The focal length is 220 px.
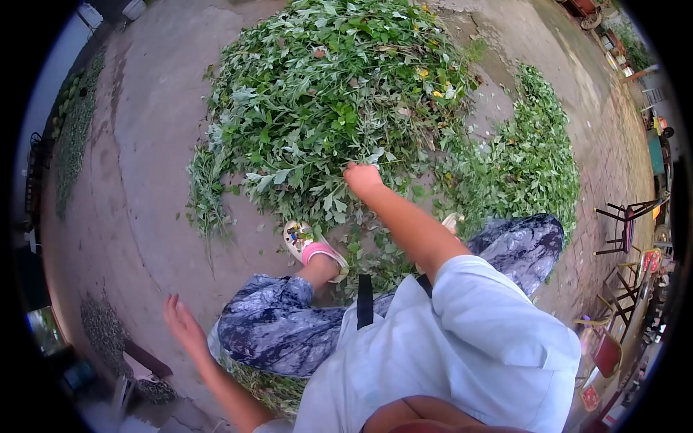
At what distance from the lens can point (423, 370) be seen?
0.170 m

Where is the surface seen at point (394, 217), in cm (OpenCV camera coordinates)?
(7.8, 1.1, 39.1)

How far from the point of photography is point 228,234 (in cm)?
71.0

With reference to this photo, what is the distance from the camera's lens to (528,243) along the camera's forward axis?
33.7cm

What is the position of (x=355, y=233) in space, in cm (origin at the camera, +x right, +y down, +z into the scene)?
(1.7, 7.4, 74.8)

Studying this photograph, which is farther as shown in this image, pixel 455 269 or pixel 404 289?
pixel 404 289

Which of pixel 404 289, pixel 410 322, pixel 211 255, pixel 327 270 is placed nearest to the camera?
pixel 410 322

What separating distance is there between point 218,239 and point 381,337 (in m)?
0.719

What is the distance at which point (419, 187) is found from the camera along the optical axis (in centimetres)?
75.0

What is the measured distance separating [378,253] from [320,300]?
10.54 inches

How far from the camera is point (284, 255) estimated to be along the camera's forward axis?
748 mm

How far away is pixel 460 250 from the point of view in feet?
0.986

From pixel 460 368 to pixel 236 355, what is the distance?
0.353 meters

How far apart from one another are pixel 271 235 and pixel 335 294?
30.8 cm

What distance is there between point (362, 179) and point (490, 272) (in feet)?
1.057

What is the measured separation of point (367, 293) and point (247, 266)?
1.700 feet

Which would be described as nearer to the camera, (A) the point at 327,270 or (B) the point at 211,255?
(A) the point at 327,270

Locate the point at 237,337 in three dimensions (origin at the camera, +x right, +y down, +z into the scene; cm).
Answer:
(-19.2, 21.4, 29.3)

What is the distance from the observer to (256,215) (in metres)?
0.741

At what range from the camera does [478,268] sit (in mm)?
238

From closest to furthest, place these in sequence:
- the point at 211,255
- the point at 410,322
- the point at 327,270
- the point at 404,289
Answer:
the point at 410,322
the point at 404,289
the point at 327,270
the point at 211,255

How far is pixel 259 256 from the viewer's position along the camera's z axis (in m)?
0.743
